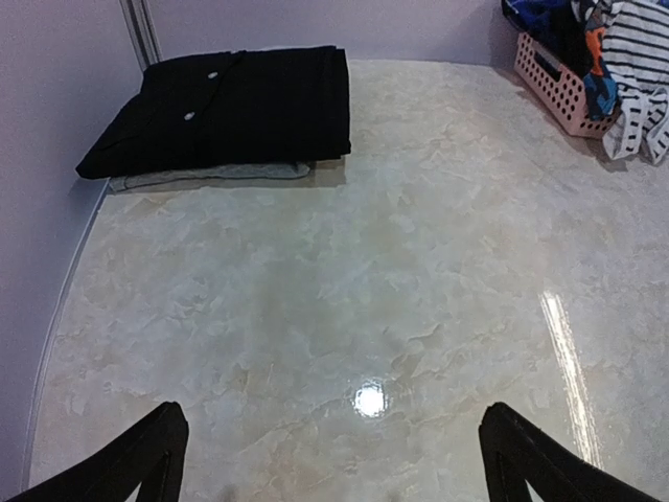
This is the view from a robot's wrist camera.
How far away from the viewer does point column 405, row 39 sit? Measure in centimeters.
~50 centimetres
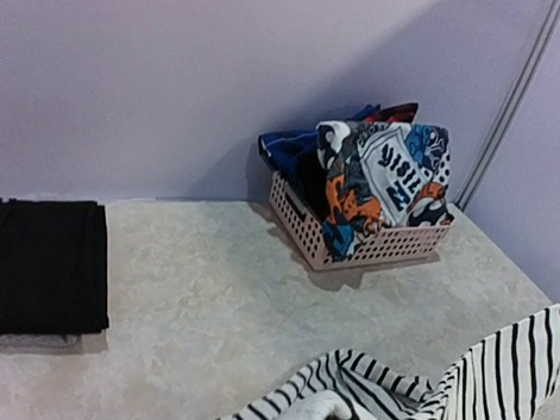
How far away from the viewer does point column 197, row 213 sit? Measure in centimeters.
~66 centimetres
